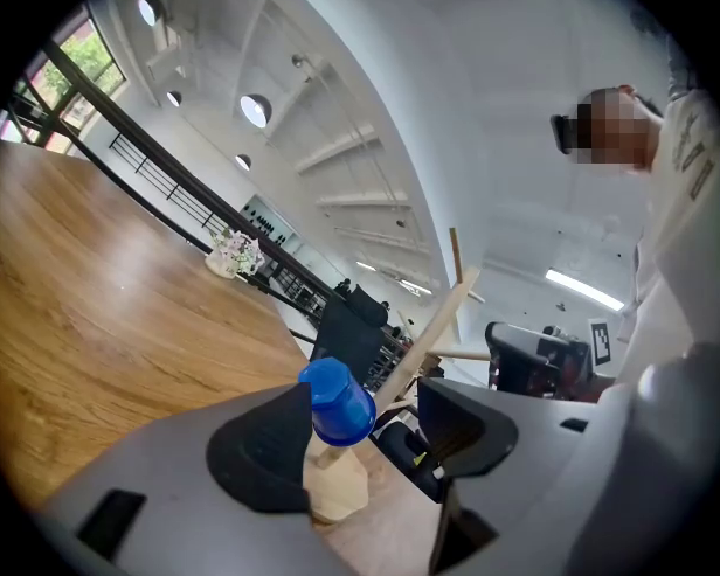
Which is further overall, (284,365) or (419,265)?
(419,265)

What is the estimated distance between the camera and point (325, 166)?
4421mm

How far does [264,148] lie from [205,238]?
3.490 m

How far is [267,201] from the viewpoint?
578.0 centimetres

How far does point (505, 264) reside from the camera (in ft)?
9.700

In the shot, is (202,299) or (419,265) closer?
(202,299)

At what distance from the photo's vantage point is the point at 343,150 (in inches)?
133.93

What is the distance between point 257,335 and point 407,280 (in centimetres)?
584.3

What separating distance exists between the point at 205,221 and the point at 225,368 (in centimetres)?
663.2

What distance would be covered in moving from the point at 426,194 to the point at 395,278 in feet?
15.879

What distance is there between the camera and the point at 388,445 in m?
0.802

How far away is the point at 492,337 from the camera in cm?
16.6

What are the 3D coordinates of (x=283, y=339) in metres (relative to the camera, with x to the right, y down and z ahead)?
(-0.234, 0.157, 0.504)

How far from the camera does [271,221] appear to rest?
6.730 meters

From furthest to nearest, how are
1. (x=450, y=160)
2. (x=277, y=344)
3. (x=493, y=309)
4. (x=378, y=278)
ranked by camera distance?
(x=378, y=278)
(x=493, y=309)
(x=450, y=160)
(x=277, y=344)

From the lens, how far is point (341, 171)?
13.873ft

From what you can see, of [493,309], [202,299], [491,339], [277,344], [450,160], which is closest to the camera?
[491,339]

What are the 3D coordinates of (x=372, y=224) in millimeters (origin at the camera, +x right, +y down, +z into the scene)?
(380, -1971, 5319)

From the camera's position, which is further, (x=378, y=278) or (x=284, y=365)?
(x=378, y=278)

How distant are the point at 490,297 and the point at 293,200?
23.334 ft

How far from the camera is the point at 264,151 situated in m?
4.547

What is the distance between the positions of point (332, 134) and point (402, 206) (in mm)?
2290

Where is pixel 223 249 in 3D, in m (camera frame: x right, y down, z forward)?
(-0.446, -0.129, 0.491)
